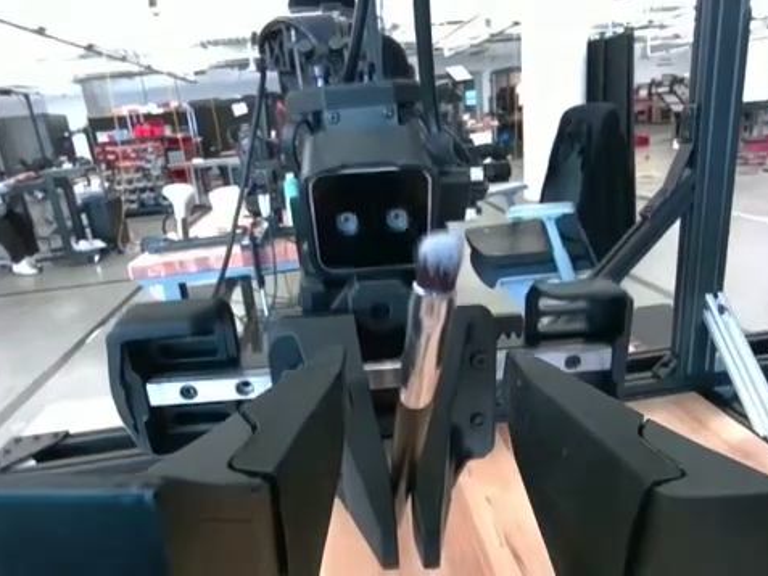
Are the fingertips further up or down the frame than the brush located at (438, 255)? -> Down.
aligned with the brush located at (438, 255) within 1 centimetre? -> No.
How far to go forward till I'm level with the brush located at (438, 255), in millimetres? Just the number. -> 20
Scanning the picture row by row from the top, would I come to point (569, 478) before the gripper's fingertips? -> No.
